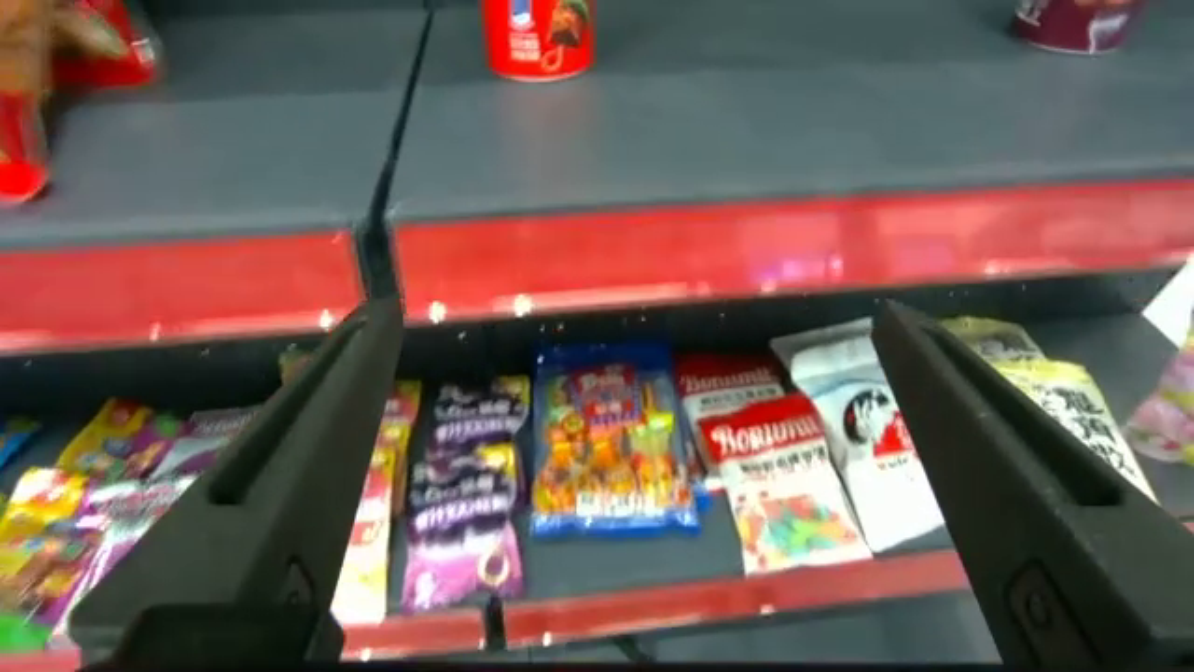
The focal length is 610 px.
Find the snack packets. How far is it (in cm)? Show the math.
Location: (597, 448)
Endpoints: (536, 441), (689, 437)
Apparent size = sqrt((689 - 536)^2 + (441 - 437)^2) = 153 px
Real size ≈ 15.7 cm
Distance from the camera = focal length * real size / apparent size = 610 * 15.7 / 153 = 62.6 cm
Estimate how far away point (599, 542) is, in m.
0.58
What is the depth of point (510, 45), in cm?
34.7
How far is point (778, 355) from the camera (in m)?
0.71
